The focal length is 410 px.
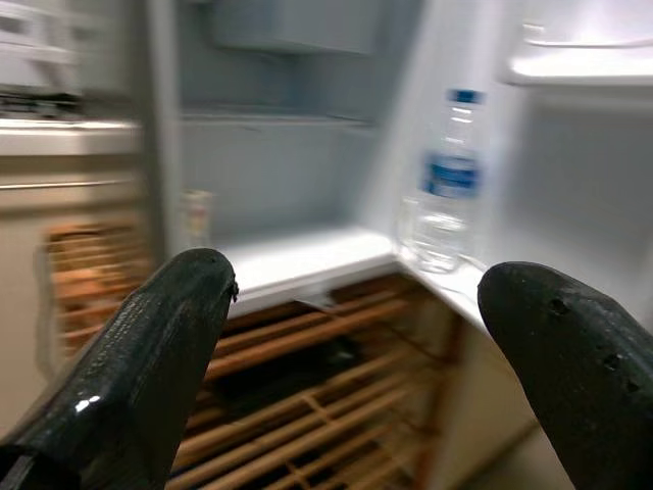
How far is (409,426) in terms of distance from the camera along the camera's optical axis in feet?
2.747

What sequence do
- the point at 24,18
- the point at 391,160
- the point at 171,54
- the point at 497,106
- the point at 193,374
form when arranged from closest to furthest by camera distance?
the point at 193,374 < the point at 171,54 < the point at 497,106 < the point at 391,160 < the point at 24,18

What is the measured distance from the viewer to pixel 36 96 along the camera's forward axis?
0.903m

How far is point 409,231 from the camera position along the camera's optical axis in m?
0.619

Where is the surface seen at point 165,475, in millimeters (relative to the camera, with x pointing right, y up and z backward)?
(-28, -40, -71)

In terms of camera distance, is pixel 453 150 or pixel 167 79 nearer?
pixel 167 79

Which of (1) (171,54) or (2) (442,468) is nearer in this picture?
(1) (171,54)

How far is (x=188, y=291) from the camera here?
2.98 inches

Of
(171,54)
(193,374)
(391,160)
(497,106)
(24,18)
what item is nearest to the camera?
(193,374)

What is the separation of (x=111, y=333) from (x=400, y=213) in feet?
1.910

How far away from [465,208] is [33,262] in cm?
72.6

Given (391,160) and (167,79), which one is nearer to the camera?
(167,79)

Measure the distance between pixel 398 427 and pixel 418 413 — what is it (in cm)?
5.2

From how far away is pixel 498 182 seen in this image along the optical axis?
1.550ft

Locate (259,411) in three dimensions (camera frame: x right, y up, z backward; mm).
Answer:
(-91, -233, -559)

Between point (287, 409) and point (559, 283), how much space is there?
57.1 cm

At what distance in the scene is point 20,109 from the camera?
0.810 meters

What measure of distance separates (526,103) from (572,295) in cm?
43.3

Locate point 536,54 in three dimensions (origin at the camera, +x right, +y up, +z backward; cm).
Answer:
(21.3, 18.9, -41.8)

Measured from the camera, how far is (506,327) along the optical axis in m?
0.091

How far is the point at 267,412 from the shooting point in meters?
0.561

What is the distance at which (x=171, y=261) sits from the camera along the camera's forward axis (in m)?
0.086
